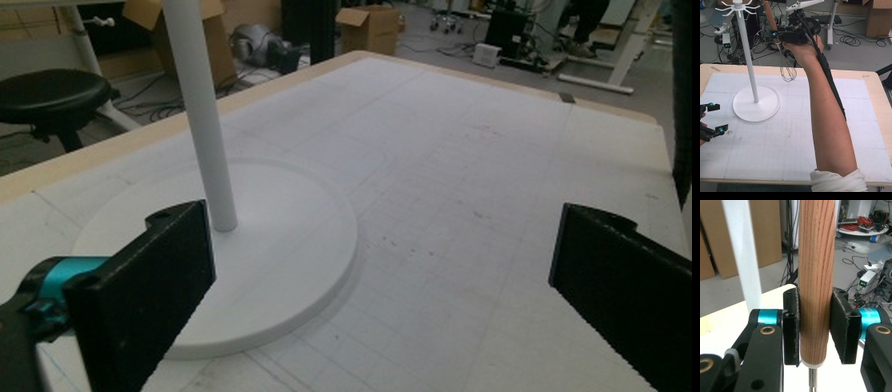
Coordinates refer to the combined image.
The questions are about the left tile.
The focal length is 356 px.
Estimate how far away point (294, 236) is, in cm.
27.6
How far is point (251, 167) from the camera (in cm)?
35.1
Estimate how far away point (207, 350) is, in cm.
20.0
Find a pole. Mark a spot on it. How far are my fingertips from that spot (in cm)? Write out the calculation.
Where the fingertips would meet: pixel (377, 220), depth ≈ 11.4 cm
Pole: pixel (200, 115), depth ≈ 22.0 cm
Ahead = object depth - fingertip depth = 22.0 - 11.4 = 10.6 cm
Right of the fingertips ≈ -10.1 cm
Down from the fingertips ≈ -5.8 cm
Total distance = √(ahead² + right² + down²) = √(10.6² + (-10.1)² + (-5.8)²) = 15.7 cm
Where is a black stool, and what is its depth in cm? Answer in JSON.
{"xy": [49, 93], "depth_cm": 97.8}
